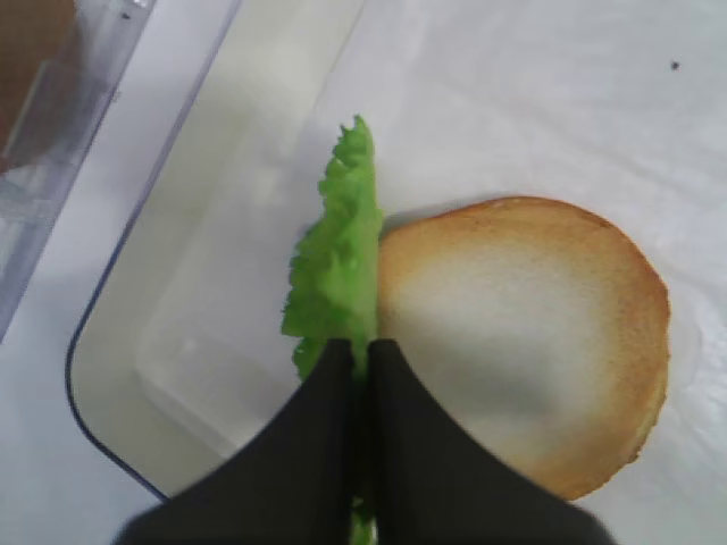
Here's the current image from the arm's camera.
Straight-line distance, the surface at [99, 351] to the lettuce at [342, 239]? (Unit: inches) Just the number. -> 5.0
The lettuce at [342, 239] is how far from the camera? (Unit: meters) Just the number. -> 0.133
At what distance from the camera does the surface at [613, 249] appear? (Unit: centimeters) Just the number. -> 15.6
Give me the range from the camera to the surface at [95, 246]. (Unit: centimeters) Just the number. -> 23.4
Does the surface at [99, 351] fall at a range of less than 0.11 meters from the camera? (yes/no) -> No.
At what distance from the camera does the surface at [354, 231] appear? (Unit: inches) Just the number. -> 5.2
